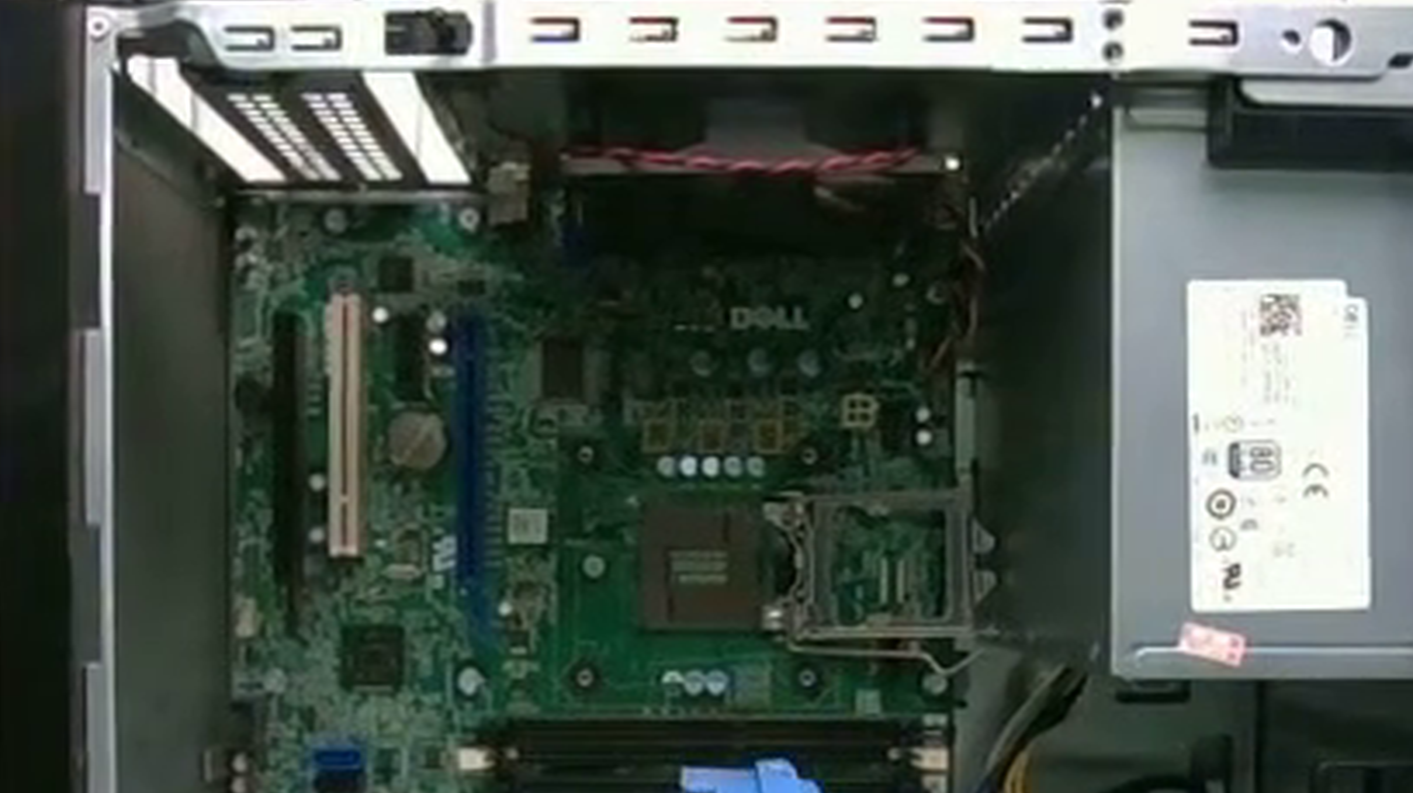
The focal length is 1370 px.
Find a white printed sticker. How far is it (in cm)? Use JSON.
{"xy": [1276, 348], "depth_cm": 32.0}
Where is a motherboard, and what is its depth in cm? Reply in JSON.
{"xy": [597, 521], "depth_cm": 46.1}
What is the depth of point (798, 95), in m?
0.314
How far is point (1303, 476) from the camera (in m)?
0.320
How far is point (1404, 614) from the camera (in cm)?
32.0
